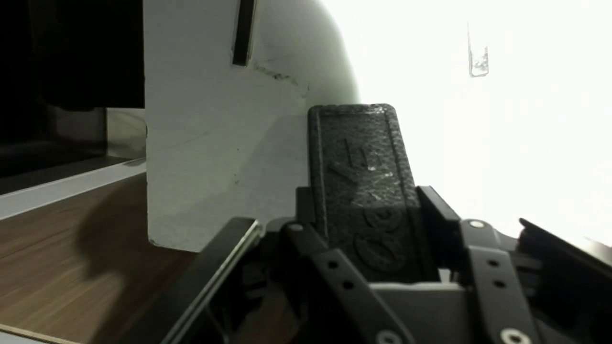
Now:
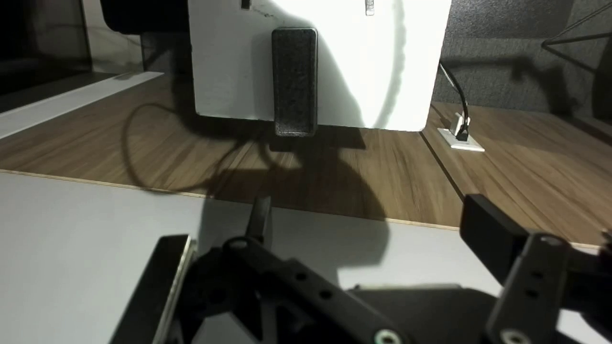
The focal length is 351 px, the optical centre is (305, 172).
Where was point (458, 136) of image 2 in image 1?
hidden
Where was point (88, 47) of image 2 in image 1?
[106, 130]
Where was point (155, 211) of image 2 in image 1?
out of view
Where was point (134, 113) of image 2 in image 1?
[125, 208]
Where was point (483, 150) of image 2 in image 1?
hidden
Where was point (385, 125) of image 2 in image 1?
hidden
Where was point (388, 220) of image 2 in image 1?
out of view
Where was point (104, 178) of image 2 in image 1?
[26, 321]
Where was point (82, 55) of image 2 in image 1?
[98, 139]
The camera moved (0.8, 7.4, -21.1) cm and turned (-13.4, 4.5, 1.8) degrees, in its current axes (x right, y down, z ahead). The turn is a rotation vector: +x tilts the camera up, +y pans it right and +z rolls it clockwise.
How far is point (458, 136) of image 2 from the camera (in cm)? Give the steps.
Same point in image 1: hidden, so can't triangulate
Estimated depth: about 95.2 cm
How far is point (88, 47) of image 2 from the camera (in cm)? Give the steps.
Same point in image 1: (106, 130)
Lens distortion: small
With the camera's turn undone = (106, 130) rotated by (13.4, -4.5, -1.8) degrees = (52, 46)
Shift in x = 52 - 88 = -36 px
Pixels from centre = 52 - 305 = -253 px
Depth = (focal length * move right - pixels from centre * move ahead) / shift = (351 * 0.8 - (-253) * (-21.1)) / (-36) = (280.8 - 5338.3) / (-36) = -5057.5 / (-36) = 140.5 cm
